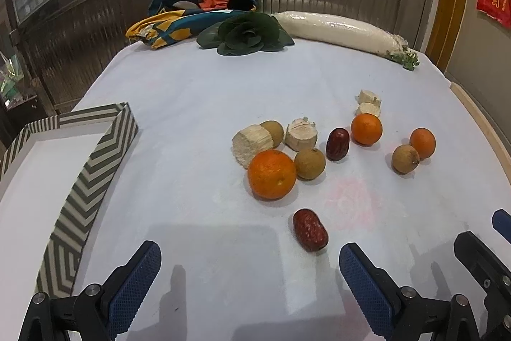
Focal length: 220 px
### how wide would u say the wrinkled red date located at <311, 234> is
1.8 centimetres

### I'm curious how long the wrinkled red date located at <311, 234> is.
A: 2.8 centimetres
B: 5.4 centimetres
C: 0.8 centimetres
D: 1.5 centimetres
A

